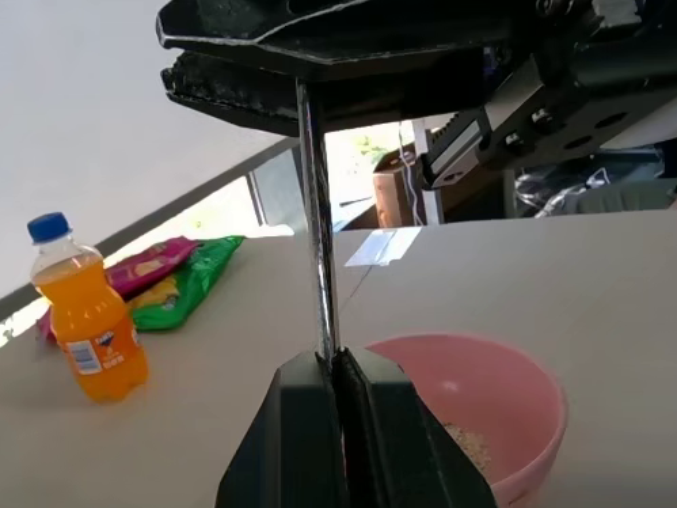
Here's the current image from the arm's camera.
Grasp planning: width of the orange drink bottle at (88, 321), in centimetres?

Close to 5.6 cm.

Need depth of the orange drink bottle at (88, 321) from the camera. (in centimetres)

That's 42.9 cm.

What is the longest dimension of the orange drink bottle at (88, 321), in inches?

Maybe 6.4 in.

